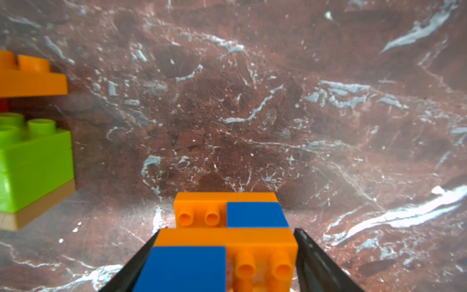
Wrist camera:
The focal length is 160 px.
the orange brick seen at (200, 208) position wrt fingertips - left by 18 millimetres, up by 11 millimetres and forward by 9 millimetres
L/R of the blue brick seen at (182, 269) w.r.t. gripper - left
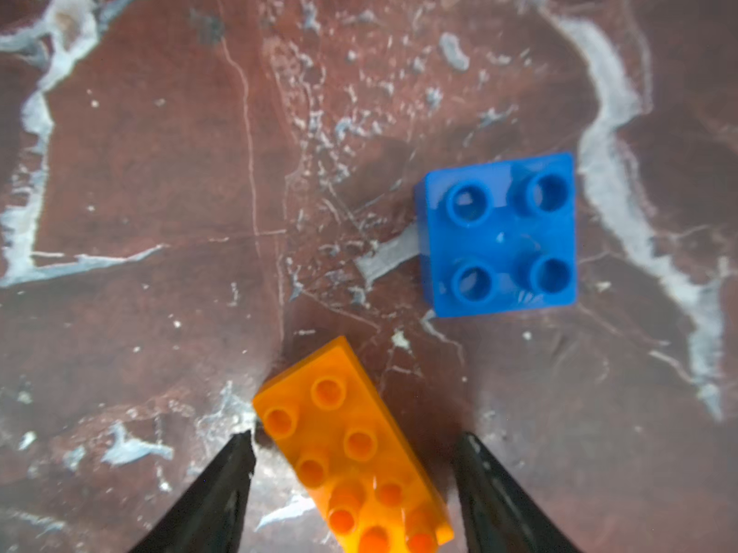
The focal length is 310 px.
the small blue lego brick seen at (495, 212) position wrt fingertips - right by 35 millimetres, up by 66 millimetres and forward by 13 millimetres
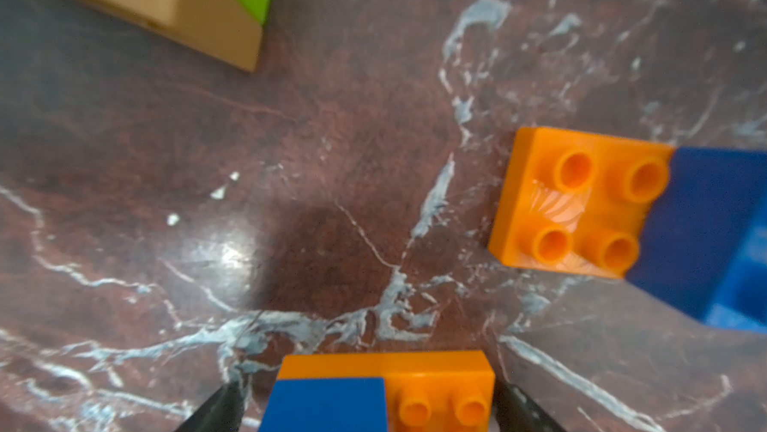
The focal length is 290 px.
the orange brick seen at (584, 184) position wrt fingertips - right by 47 millimetres, up by 69 millimetres and back by 1 millimetre
